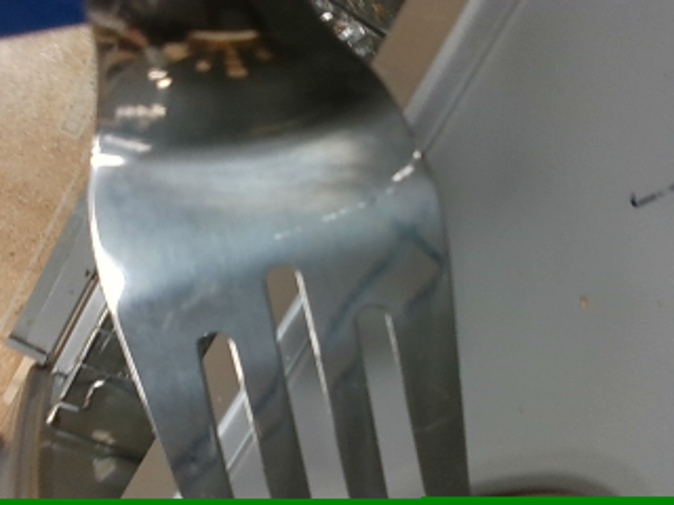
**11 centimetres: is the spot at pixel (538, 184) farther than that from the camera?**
Yes.

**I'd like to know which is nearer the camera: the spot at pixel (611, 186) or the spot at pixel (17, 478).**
The spot at pixel (611, 186).

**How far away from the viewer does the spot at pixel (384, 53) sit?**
Approximately 16.0 centimetres.

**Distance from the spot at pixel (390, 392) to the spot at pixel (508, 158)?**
Approximately 7.1 centimetres.

